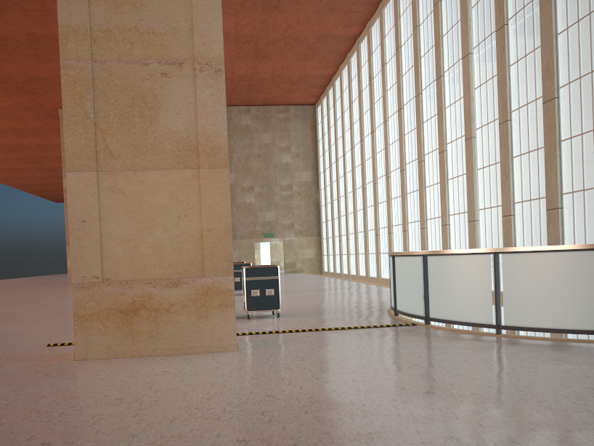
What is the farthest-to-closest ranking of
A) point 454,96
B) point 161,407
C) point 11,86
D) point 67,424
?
point 11,86 > point 454,96 > point 161,407 > point 67,424

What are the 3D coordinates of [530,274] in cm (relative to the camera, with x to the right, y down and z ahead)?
(449, 100, 1233)

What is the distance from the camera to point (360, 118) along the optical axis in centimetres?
4765

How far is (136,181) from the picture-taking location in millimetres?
12222

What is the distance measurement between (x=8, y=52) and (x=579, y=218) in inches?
1664

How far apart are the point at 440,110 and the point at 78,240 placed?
2271 centimetres

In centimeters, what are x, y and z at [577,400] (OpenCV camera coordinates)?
(320, 202, 719)

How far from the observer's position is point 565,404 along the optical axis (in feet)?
23.0

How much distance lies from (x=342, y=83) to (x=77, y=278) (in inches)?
1750

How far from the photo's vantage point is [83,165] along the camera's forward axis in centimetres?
1209

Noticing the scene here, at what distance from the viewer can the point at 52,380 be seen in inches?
390

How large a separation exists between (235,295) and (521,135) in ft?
48.9

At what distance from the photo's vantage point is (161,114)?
12353 millimetres

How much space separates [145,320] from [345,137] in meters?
43.1

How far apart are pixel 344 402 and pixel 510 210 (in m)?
18.1

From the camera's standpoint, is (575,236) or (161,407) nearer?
(161,407)

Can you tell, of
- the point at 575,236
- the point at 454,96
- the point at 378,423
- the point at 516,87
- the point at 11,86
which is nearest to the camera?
the point at 378,423

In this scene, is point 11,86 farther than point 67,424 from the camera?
Yes

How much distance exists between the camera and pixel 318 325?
1603 centimetres

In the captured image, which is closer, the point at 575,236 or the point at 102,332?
the point at 102,332

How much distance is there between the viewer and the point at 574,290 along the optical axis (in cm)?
1173

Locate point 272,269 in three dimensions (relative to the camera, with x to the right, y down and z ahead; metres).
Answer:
(-0.71, 1.34, 18.58)

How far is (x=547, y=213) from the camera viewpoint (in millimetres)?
21275
